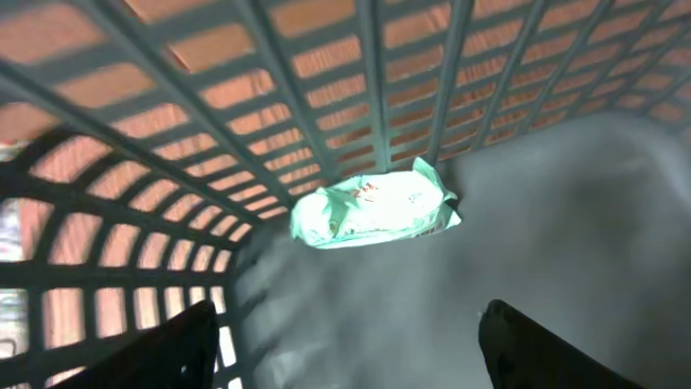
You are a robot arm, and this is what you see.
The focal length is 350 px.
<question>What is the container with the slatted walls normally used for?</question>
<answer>Holding or carrying things</answer>
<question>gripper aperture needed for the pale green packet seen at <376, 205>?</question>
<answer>0.049 m.</answer>
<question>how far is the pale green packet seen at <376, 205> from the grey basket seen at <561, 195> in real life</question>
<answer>0.146 m.</answer>
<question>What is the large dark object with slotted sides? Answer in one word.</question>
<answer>Basket</answer>
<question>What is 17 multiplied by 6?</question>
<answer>17 multiplied by 6 is 102.</answer>
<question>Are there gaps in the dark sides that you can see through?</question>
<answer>Yes, the dark sides have rows of open slots.</answer>
